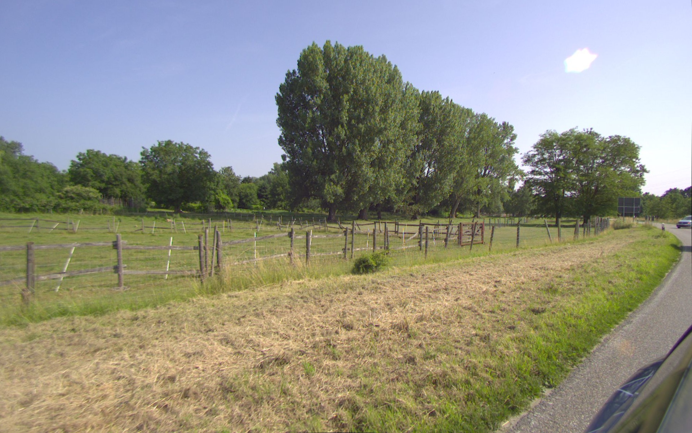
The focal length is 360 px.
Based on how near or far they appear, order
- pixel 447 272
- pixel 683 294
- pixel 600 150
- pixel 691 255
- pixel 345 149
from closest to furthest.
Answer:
1. pixel 683 294
2. pixel 447 272
3. pixel 691 255
4. pixel 345 149
5. pixel 600 150

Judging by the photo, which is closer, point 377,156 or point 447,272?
point 447,272

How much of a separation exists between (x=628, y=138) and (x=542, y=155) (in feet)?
44.5

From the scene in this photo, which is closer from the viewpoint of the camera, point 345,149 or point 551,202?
point 345,149

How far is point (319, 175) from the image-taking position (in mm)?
58388

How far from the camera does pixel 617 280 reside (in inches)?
293

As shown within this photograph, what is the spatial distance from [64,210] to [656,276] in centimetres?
7432

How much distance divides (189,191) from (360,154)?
137 feet

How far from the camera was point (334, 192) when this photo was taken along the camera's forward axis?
57.3 metres

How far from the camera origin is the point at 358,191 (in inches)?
2422

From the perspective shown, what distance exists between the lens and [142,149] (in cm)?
7631

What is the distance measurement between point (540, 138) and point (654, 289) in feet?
231

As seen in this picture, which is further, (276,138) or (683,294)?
(276,138)

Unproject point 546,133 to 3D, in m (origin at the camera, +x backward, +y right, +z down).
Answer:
(-68.32, 39.18, -14.44)

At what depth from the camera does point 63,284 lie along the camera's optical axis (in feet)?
35.1

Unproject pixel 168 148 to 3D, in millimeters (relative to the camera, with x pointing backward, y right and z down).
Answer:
(-76672, -37043, -13108)

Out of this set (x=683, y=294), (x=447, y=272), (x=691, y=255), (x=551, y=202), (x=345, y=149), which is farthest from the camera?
(x=551, y=202)

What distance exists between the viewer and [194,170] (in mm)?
78618

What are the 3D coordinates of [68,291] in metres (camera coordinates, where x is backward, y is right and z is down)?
(-9.23, -7.04, 1.95)

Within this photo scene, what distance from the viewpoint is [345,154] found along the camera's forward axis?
59.1 m

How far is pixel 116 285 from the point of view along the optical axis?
999cm

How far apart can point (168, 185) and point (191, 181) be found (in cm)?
518

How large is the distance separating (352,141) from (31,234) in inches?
1673
